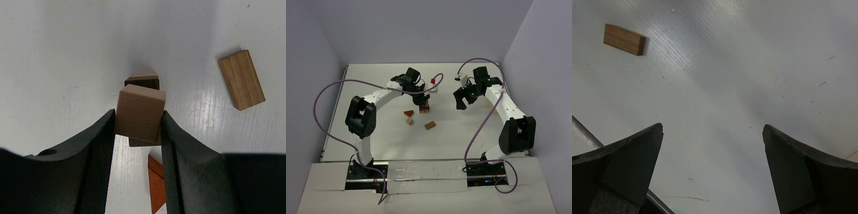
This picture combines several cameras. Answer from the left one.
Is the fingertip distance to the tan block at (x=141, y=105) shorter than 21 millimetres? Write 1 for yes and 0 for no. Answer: 1
